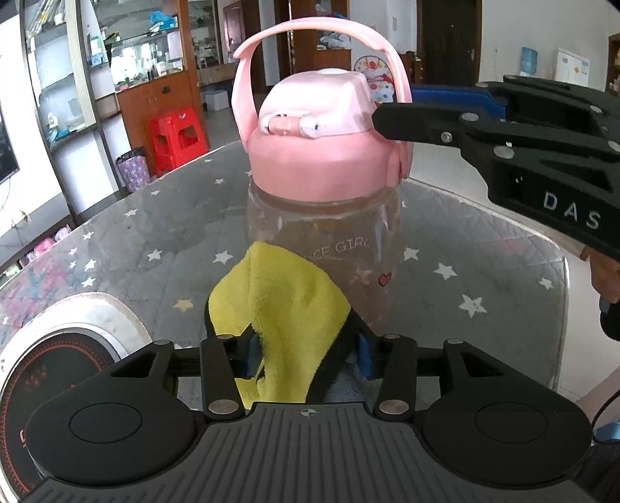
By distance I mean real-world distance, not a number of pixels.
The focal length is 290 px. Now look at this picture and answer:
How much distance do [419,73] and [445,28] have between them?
93.0 cm

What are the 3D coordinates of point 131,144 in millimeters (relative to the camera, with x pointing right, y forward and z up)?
(-1351, 1789, 848)

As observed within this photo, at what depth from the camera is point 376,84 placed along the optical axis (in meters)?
3.080

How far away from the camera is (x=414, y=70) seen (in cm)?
291.1

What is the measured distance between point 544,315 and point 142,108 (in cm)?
246.1

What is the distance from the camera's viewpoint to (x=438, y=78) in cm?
321.1

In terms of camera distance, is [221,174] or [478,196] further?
[478,196]

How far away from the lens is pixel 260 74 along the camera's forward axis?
4.229 m

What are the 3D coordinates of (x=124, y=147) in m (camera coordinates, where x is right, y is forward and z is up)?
(-1.395, 1.759, 0.819)

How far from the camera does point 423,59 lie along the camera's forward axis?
10.286 ft

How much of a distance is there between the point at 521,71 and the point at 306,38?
9.247 ft

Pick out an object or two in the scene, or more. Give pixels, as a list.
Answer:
- clear pink-lidded bottle (326,248)
- yellow fleece cloth (279,306)

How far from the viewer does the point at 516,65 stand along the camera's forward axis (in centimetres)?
237.9

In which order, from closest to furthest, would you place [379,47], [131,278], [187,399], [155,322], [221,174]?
[379,47] → [187,399] → [155,322] → [131,278] → [221,174]

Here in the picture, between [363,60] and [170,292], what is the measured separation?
12.629ft

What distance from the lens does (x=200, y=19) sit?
3002 millimetres

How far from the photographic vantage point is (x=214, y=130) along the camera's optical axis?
9.578 feet

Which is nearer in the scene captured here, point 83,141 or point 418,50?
point 83,141
